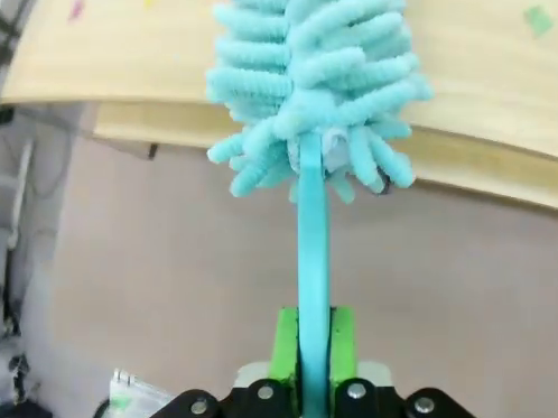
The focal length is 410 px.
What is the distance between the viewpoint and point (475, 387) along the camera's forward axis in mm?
519

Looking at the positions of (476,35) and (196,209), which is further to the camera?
(196,209)

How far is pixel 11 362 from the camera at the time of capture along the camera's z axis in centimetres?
184.8

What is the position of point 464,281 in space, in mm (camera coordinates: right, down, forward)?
(272, 105, 545)

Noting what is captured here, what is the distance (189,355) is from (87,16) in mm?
539

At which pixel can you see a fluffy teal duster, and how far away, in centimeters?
[310, 65], 13.2 centimeters

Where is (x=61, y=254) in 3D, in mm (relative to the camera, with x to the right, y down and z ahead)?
(-450, 86, 747)

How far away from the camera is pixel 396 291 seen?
0.571 m

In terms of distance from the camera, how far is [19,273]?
1954 mm

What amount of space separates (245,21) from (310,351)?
0.123m

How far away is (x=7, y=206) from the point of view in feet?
6.690

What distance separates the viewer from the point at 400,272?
57.3cm

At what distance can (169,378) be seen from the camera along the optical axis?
655 mm

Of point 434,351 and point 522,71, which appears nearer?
point 522,71

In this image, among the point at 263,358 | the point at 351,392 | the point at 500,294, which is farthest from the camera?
the point at 263,358

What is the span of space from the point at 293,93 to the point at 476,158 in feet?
1.132

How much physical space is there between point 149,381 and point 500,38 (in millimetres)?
725

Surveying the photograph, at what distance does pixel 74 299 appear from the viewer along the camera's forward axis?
727 millimetres
